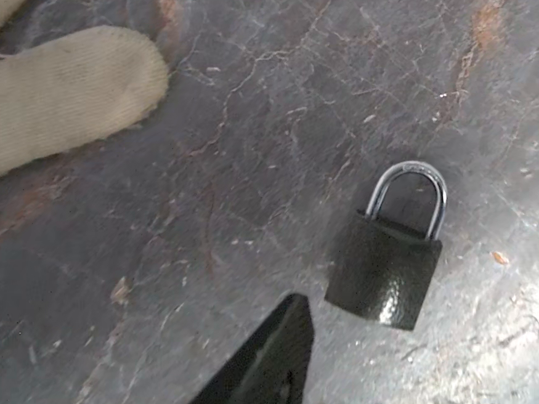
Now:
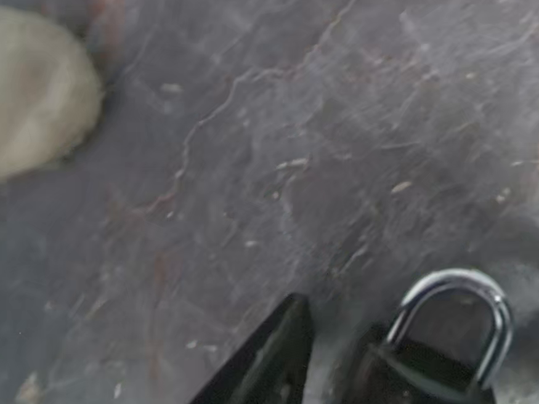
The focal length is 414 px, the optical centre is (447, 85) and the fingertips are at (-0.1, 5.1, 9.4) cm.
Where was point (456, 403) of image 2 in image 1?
[418, 244]
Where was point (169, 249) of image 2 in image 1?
[216, 177]
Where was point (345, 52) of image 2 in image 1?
[326, 35]
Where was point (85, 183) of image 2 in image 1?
[157, 138]
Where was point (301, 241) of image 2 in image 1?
[306, 161]
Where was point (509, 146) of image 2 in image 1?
[436, 85]
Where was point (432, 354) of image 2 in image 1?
[399, 225]
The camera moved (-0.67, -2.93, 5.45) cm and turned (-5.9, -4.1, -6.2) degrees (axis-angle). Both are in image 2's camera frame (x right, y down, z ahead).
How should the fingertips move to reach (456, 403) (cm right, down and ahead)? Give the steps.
In image 1: (418, 244)
Lens distortion: small
Corrected for the turn = (418, 244) rotated by (5.9, 4.1, 6.2) degrees = (434, 194)
Parallax in y = 194 - 403 = -209 px
Pixels from centre = 194 - 85 = 109 px
Depth = (focal length * move down - pixels from centre * move ahead) / parallax = (414 * (-2.93) - 109 * 5.45) / (-209) = (-1213.02 - 594.05) / (-209) = -1807.07 / (-209) = 8.6 cm
Right of the camera ~ 0.2 cm
Down from the camera ~ 6.2 cm
From the fingertips = (right, down, depth) - fingertips = (0.2, 6.2, 8.6) - (-0.1, 5.1, 9.4) = (0.3, 1.1, -0.8) cm
Between the fingers? yes
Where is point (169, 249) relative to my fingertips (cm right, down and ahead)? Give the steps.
In image 1: (216, 177)
Lens distortion: small
Corrected for the turn = (216, 177) rotated by (5.9, 4.1, 6.2) degrees = (250, 108)
Parallax in y = 108 - 249 = -141 px
Pixels from centre = 108 - 85 = 23 px
Depth = (focal length * move down - pixels from centre * move ahead) / parallax = (414 * (-2.93) - 23 * 5.45) / (-141) = (-1213.02 - 125.35) / (-141) = -1338.37 / (-141) = 9.5 cm
Right of the camera ~ -6.4 cm
Down from the camera ~ 3.5 cm
From the fingertips = (right, down, depth) - fingertips = (-6.4, 3.5, 9.5) - (-0.1, 5.1, 9.4) = (-6.3, -1.6, 0.1) cm
Between the fingers? no
